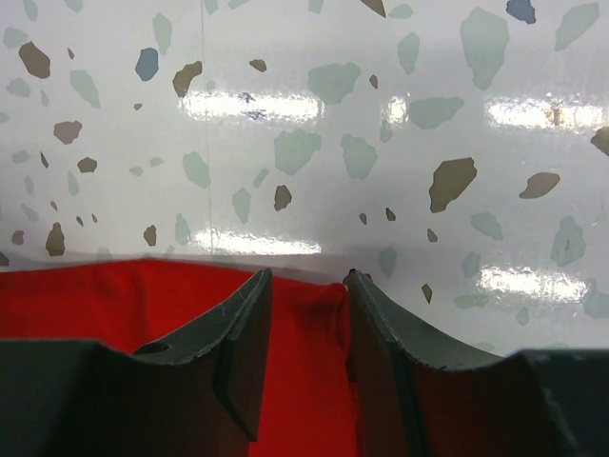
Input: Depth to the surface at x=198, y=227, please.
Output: 19.3cm
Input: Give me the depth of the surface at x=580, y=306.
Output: 14.9cm
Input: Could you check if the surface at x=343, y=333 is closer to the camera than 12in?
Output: yes
